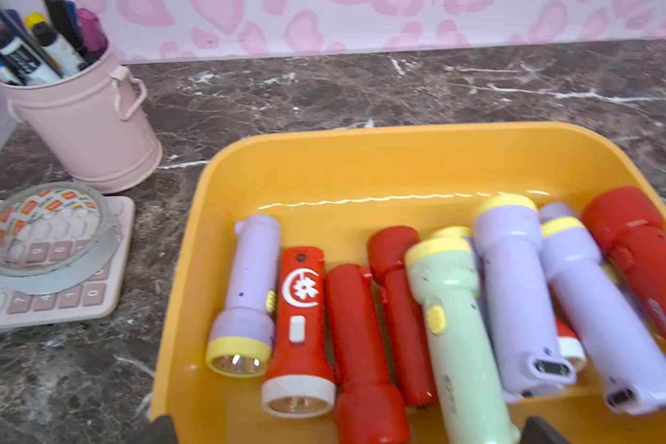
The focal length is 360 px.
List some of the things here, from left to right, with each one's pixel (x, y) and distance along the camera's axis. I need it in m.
- marker pen: [70, 62], 0.289 m
- marker pen: [96, 42], 0.309 m
- purple flashlight: [241, 339], 0.235 m
- red flashlight: [298, 383], 0.217 m
- red flashlight: [386, 249], 0.277 m
- purple flashlight: [508, 238], 0.241 m

